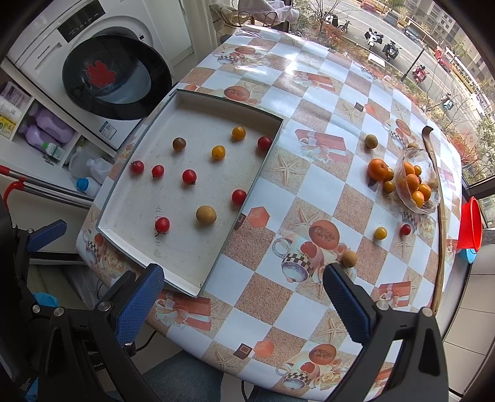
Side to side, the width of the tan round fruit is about 1.1 inches.
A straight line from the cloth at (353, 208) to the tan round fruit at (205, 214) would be 9.0 inches long.
